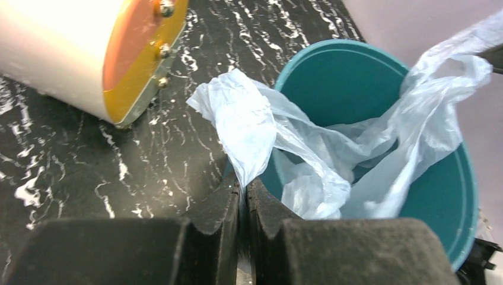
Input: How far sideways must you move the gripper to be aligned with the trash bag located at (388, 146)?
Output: About 16.4 centimetres right, I think.
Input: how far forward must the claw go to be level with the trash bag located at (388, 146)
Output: That'd be 10.2 centimetres.
